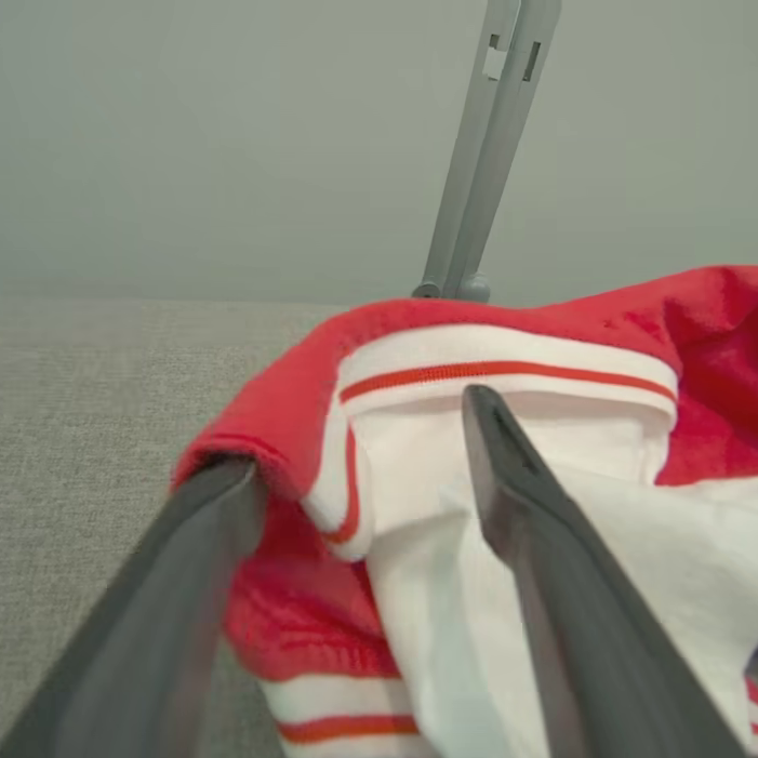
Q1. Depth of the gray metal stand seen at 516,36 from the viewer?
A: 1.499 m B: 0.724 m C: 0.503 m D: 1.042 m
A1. C

